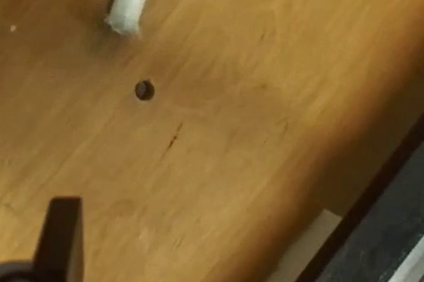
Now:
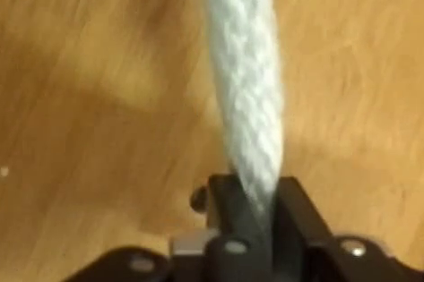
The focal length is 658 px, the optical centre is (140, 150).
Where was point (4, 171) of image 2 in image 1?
[13, 28]
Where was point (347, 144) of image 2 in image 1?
[254, 79]
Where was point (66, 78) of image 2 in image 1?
out of view
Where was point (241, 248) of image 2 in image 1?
on the gripper
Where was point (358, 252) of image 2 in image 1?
on the gripper
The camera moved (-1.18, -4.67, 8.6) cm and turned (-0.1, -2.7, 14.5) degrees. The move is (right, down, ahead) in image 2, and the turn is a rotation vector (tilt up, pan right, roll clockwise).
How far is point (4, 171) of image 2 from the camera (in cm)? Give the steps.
In image 1: (13, 28)
Lens distortion: small
Corrected for the turn = (13, 28) rotated by (0.1, 2.7, -14.5) degrees = (18, 59)
Shift in y = 59 - 171 = -112 px
Pixels from centre = 59 - 150 = -91 px
Depth = (focal length * move down - pixels from centre * move ahead) / shift = (658 * (-4.67) - (-91) * 8.6) / (-112) = (-3072.86 - (-782.6)) / (-112) = -2290.26 / (-112) = 20.4 cm
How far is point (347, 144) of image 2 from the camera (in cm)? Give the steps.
In image 1: (254, 79)
Lens distortion: small
Corrected for the turn = (254, 79) rotated by (0.1, 2.7, -14.5) degrees = (264, 47)
Shift in y = 47 - 144 = -97 px
Pixels from centre = 47 - 150 = -103 px
Depth = (focal length * move down - pixels from centre * move ahead) / shift = (658 * (-4.67) - (-103) * 8.6) / (-97) = (-3072.86 - (-885.8)) / (-97) = -2187.06 / (-97) = 22.5 cm
